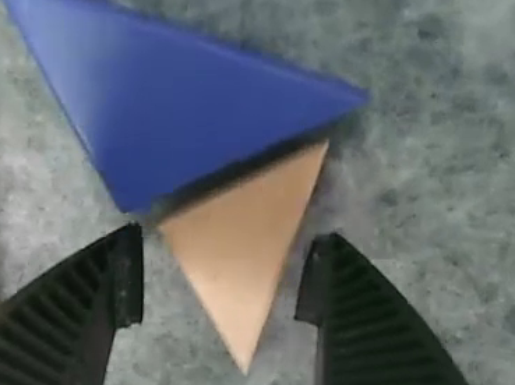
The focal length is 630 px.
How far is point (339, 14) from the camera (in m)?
0.111
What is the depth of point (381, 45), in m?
0.112
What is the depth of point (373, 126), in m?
0.116
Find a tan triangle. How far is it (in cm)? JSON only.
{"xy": [243, 230], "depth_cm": 12.0}
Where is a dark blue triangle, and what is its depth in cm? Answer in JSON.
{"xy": [161, 101], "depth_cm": 10.9}
